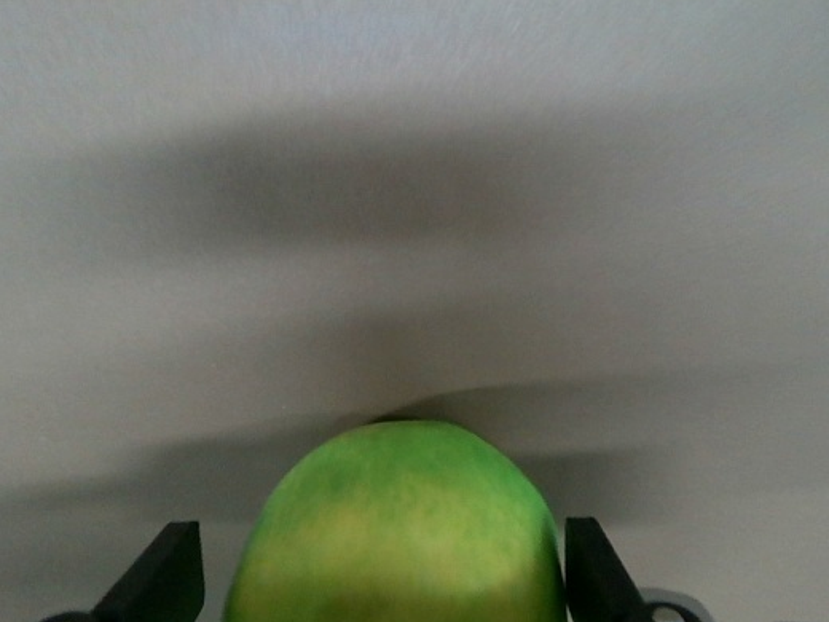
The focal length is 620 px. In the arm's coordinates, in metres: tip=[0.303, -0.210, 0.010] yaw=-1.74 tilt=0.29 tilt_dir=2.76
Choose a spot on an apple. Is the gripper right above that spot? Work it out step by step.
Apple: at (397, 551)
Going straight down, the gripper lands at: (390, 487)
Error right in the picture ≈ 0.007 m
Error up in the picture ≈ 0.026 m, after correcting for the viewing angle (in raw pixels, the point is below the landing spot)
Picture right, in the arm's axes = (cos(yaw), sin(yaw)) = (cos(-1.74), sin(-1.74)) = (-0.168, -0.986)
Picture up, in the arm's axes = (-sin(yaw), cos(yaw)) = (0.986, -0.168)
Move = error right · picture right + error up · picture up = 0.007 · (-0.168, -0.986) + 0.026 · (0.986, -0.168) = (0.024, -0.011) m
Target = tip + move = (0.303, -0.210) + (0.024, -0.011) = (0.327, -0.221) m
Distance to move = √(0.024² + (-0.011)²) = 0.026 m
Lined up (within 0.02 m)? 0.026 ≥ 0.02, so no
